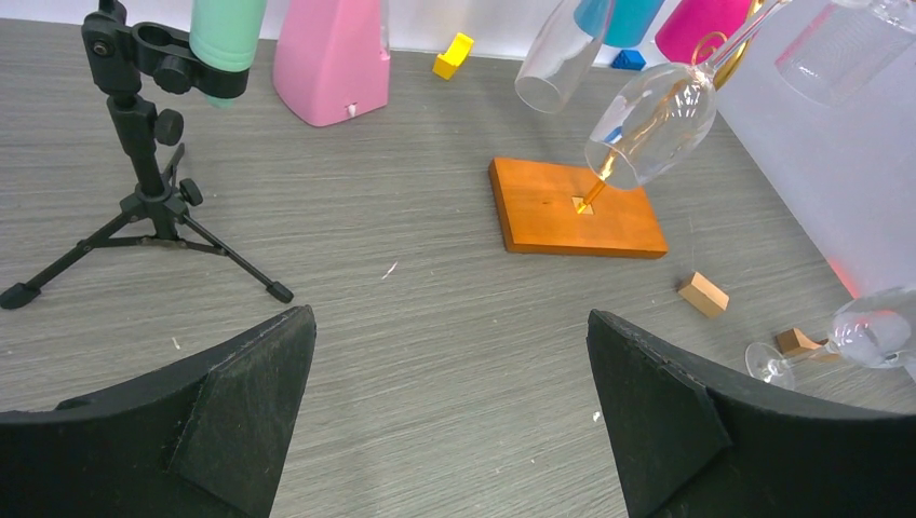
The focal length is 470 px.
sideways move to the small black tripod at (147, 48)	Left by 15.3 centimetres
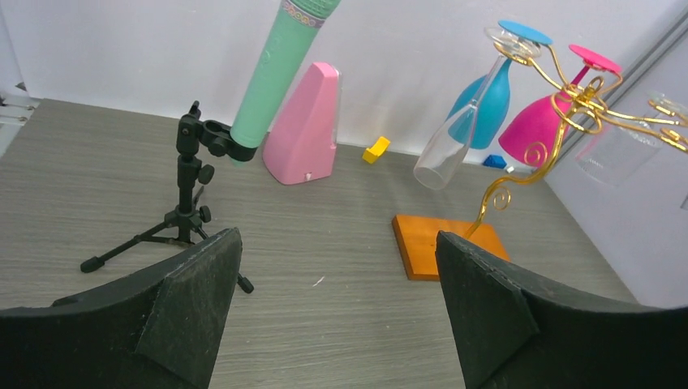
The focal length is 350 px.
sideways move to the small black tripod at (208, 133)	Left by 12.4 centimetres
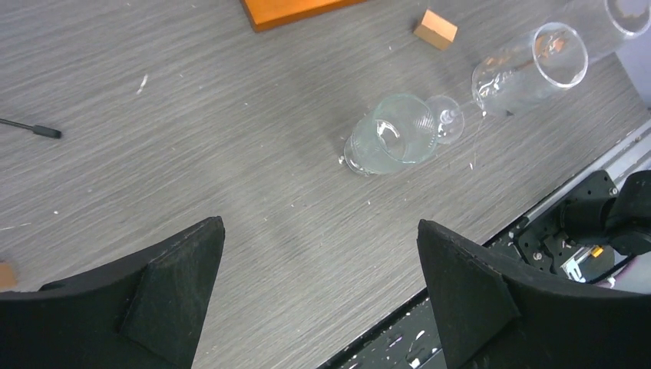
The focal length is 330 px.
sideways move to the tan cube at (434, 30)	Right by 15.0 centimetres
